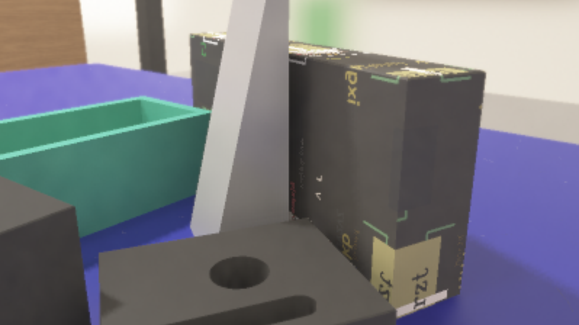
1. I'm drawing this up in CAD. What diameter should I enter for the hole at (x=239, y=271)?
approximately 0.022 meters
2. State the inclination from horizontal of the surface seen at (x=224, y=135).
approximately 77 deg
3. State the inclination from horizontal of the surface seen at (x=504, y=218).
approximately 0 deg
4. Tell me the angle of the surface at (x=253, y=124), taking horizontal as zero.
approximately 90 deg
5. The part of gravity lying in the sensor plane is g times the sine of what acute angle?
approximately 71 deg
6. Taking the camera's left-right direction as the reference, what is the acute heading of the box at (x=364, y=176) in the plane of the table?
approximately 61 deg
